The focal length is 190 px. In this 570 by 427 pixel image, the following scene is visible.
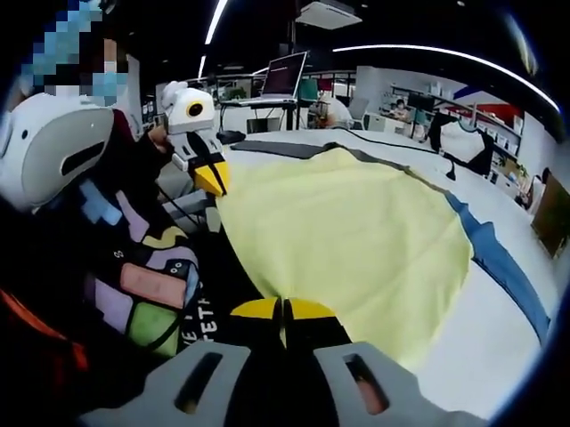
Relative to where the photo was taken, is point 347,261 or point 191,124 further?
point 191,124

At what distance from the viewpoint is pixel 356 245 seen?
179 millimetres

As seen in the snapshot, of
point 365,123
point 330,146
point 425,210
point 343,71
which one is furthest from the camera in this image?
point 343,71

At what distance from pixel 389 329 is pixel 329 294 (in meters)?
0.059

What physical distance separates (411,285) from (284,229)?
0.464ft

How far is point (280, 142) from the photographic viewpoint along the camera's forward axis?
0.498 metres

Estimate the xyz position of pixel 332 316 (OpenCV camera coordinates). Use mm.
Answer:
(25, 52, 82)

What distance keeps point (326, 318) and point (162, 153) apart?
12.63 inches

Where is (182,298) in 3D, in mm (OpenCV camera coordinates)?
(-83, 71, 127)

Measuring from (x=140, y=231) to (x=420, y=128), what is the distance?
4.547m

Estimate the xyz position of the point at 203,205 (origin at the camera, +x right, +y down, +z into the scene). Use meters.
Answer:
(-0.174, -0.015, 0.385)

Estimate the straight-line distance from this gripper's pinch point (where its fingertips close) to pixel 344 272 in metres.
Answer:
0.049

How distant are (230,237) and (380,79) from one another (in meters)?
6.644

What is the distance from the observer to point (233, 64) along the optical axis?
465.7cm

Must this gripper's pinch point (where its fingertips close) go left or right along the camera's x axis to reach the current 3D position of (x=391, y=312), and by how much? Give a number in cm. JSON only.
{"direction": "right", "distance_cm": 7.4}

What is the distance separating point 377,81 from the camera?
172.25 inches

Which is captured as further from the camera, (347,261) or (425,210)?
(425,210)

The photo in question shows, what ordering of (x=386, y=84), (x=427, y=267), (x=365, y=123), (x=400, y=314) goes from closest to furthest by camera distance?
(x=400, y=314)
(x=427, y=267)
(x=365, y=123)
(x=386, y=84)

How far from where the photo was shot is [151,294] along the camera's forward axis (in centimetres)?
11.6

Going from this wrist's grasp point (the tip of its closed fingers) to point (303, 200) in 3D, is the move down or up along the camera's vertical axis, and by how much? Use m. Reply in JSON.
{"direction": "up", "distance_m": 0.071}

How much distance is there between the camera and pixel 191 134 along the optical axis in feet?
0.825

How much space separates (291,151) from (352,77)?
22.223 feet

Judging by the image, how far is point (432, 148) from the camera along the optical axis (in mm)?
813

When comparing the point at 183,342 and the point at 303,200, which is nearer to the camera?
the point at 183,342

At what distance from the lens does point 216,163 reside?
252mm

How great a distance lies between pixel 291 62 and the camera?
0.677m

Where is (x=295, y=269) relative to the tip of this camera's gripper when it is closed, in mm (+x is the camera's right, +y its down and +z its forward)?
(-1, -7, 29)
